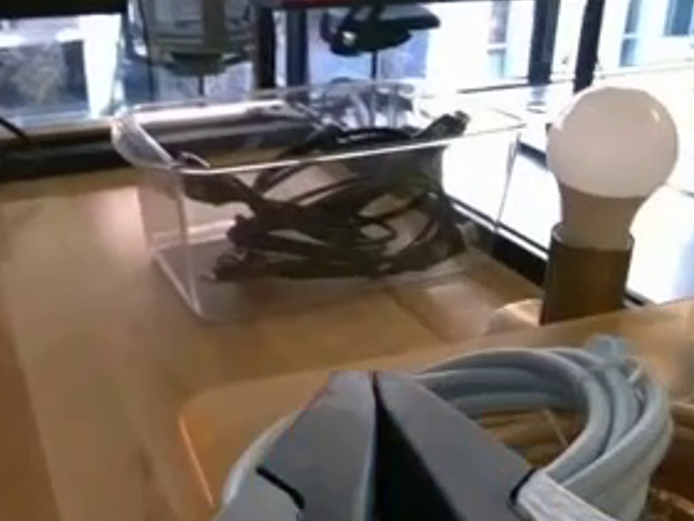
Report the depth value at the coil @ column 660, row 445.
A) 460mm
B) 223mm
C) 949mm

B

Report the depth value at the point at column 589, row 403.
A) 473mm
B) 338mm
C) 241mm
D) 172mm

C

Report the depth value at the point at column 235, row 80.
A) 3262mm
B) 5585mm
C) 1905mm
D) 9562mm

A

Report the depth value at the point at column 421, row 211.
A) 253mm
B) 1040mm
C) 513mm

C

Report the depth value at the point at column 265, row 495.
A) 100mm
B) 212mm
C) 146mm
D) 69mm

D

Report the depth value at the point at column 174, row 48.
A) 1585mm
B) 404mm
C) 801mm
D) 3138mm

D

